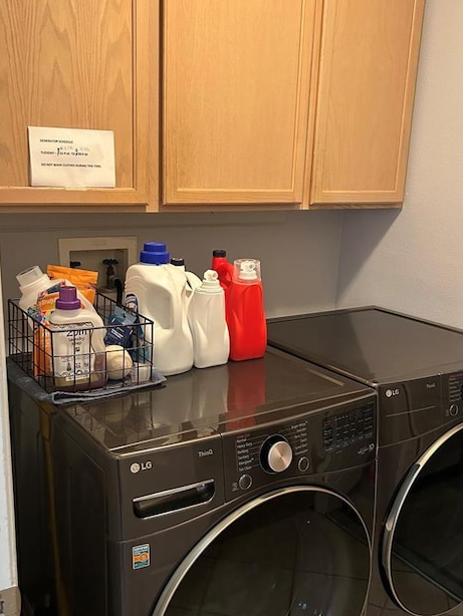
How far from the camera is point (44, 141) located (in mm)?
1365

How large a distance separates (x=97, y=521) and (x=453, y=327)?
132 centimetres

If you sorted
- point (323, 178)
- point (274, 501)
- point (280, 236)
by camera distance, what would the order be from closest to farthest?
point (274, 501) < point (323, 178) < point (280, 236)

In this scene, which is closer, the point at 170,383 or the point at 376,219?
the point at 170,383

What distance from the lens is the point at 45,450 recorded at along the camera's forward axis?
1.31 metres

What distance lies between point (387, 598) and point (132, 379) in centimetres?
83

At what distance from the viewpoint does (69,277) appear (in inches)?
59.1

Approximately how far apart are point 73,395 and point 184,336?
0.30 m

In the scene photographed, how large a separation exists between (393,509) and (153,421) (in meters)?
0.64

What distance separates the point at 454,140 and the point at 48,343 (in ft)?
4.42

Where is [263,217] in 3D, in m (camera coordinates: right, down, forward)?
(0.11, -0.30, 2.11)

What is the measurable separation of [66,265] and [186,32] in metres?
0.68

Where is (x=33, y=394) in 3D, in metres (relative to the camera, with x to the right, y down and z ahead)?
(-0.41, 0.18, 1.32)

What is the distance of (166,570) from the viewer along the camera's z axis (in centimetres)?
110

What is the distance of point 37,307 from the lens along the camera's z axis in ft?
4.54

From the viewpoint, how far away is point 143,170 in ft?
4.95

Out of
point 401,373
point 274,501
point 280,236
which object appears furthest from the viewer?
point 280,236

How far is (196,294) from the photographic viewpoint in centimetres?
151

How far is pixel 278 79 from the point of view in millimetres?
1667

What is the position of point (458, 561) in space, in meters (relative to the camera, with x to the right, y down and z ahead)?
(0.63, 0.70, 1.72)

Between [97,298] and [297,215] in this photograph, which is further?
[297,215]

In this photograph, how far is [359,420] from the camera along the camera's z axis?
1.37 meters

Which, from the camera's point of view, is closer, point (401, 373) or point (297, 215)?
point (401, 373)
